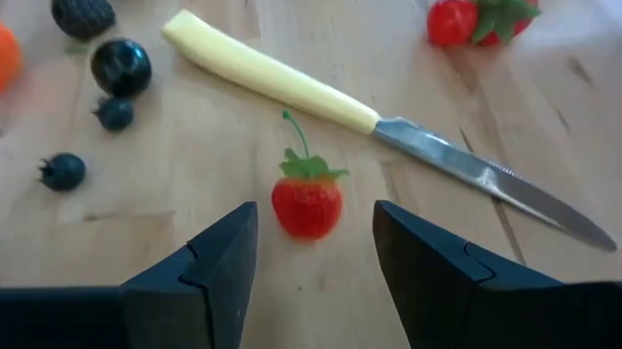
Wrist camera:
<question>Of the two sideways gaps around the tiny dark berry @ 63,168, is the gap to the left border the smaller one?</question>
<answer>Yes</answer>
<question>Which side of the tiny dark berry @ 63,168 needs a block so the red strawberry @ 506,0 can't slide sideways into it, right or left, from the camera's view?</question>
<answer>Right</answer>
